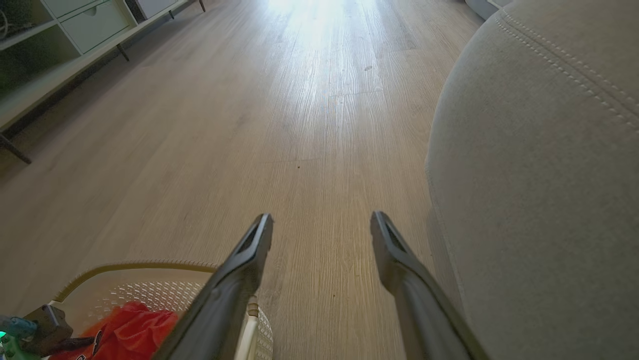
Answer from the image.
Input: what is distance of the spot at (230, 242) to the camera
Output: 50.7 centimeters
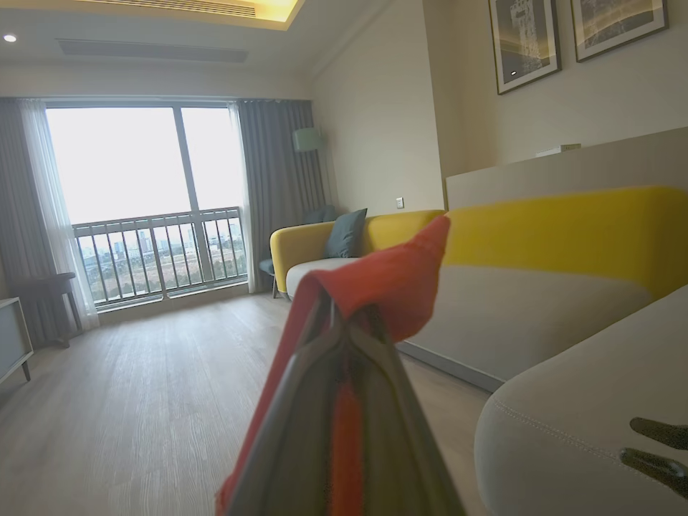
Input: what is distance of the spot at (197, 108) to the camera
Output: 363.9 centimeters
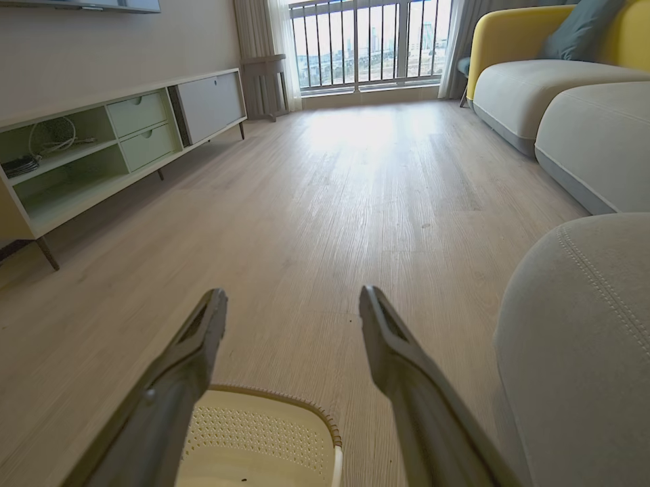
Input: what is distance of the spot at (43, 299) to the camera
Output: 98.1 centimeters
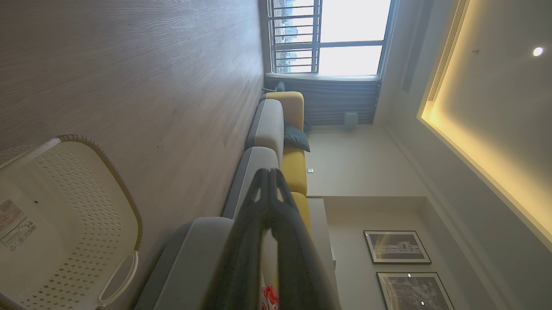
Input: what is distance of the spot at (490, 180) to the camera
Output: 207.6 centimeters
